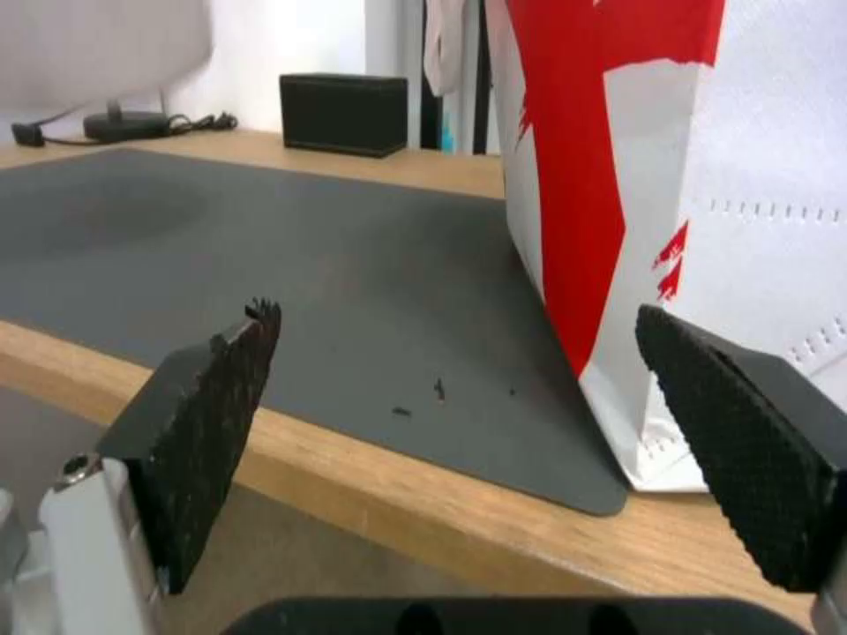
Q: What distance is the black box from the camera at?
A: 0.74 meters
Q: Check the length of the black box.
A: 0.23 meters
